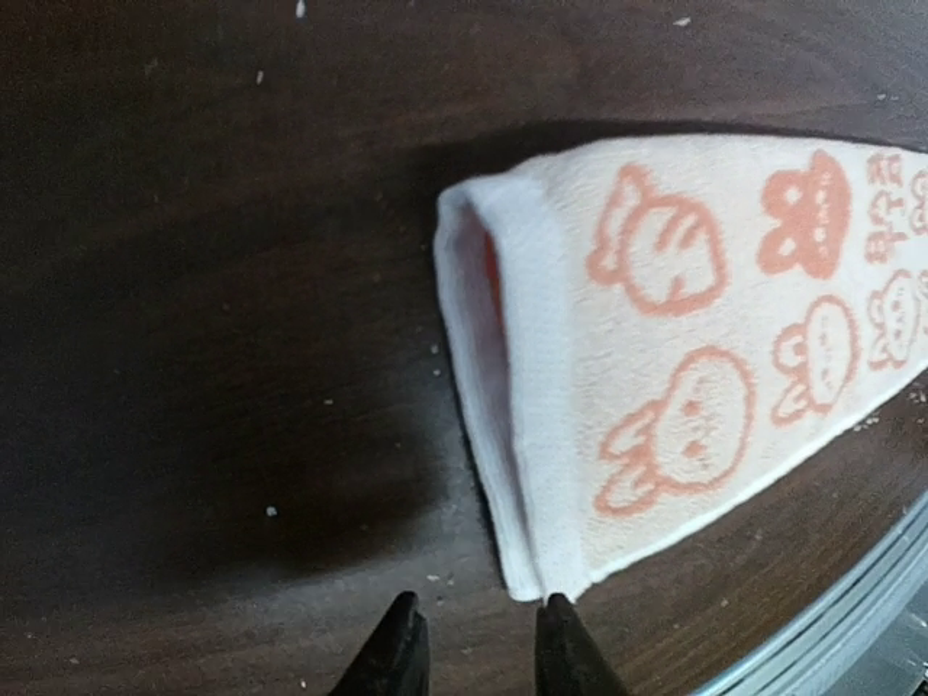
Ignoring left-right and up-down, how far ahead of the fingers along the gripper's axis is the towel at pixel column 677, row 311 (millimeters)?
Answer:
About 59 mm along the axis.
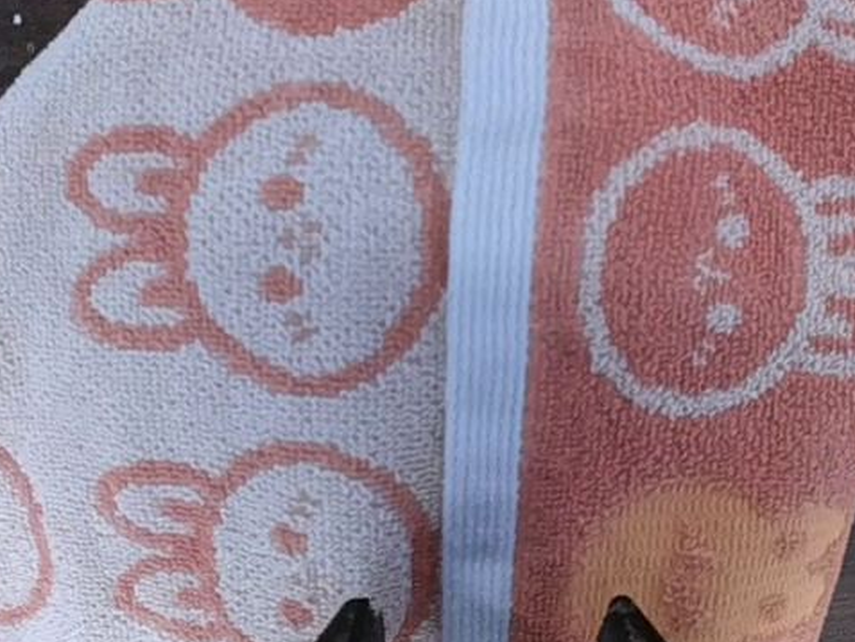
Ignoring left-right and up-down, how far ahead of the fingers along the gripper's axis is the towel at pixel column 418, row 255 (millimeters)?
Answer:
About 28 mm along the axis.
